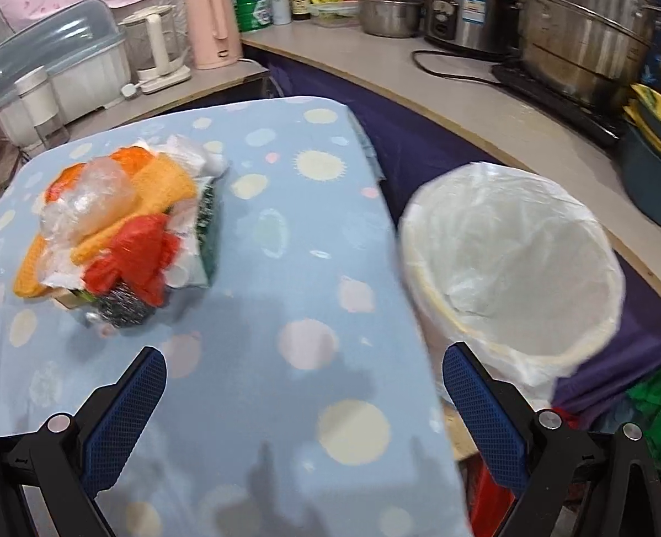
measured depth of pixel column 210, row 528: 179mm
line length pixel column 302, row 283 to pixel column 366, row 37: 757mm
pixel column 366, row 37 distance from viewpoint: 740mm
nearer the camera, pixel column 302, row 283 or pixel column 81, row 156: pixel column 302, row 283
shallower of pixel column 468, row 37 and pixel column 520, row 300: pixel column 520, row 300
